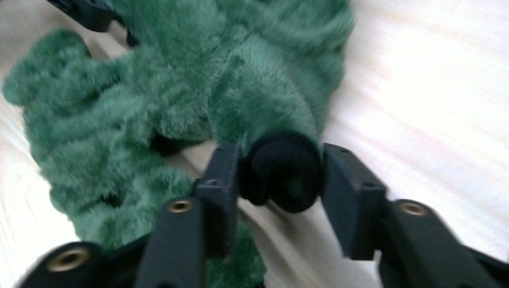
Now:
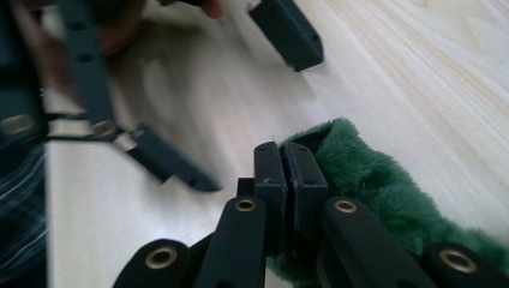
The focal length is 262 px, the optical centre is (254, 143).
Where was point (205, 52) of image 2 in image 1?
out of view
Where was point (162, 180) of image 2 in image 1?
on the gripper
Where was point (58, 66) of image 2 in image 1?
out of view
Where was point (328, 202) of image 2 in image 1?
on the gripper
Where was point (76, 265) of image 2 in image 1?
out of view
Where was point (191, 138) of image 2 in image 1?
out of view
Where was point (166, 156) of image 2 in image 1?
moved
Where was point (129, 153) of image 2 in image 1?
moved
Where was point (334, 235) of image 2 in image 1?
on the gripper
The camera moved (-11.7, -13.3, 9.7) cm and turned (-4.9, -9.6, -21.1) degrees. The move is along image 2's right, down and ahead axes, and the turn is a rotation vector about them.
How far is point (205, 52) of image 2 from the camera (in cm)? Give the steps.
In image 1: out of view, so can't triangulate
Depth ≈ 16.6 cm
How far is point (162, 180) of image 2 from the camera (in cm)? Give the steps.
In image 1: it moves with the camera, so can't triangulate
Depth ≈ 10.4 cm
